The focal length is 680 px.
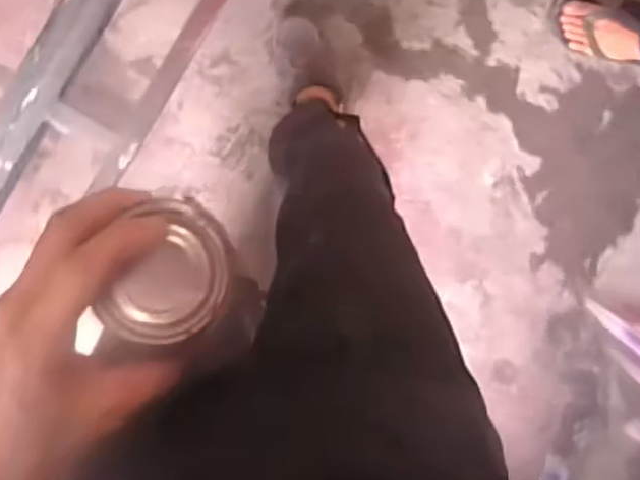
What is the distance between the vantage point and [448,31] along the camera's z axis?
126.6 centimetres

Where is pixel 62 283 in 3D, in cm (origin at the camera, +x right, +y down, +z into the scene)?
(-12.1, 1.9, 31.8)

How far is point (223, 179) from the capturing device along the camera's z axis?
1.243 m

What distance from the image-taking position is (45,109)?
73.3 cm

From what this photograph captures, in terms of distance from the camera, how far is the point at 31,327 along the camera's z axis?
317 mm

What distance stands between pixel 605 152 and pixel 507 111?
21.8 centimetres

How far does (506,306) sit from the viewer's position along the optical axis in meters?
1.400

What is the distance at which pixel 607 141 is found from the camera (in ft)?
4.494

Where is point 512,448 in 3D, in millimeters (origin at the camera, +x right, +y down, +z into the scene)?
(377, 401, 1460)

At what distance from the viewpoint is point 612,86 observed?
133.4 cm

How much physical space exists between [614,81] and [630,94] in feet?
0.131

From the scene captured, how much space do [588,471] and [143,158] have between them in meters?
1.078

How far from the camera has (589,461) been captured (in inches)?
58.36

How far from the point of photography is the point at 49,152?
1218 mm

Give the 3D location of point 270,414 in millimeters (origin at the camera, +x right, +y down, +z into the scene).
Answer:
(-32, 103, 435)

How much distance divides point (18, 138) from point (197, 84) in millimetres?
506

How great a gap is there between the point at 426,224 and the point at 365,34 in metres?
0.381

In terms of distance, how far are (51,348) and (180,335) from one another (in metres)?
0.060
